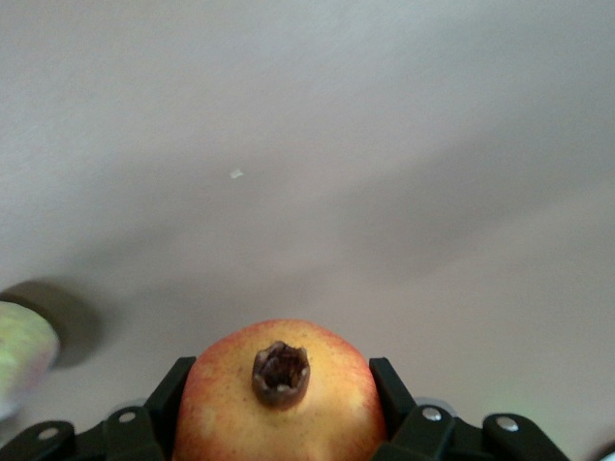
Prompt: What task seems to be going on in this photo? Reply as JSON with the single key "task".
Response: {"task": "gripping a pomegranate"}

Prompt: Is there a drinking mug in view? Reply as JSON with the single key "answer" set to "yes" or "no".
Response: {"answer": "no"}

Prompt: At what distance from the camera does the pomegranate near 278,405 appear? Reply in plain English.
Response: Somewhere near 10.6 cm.

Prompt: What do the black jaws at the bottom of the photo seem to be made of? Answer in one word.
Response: Plastic

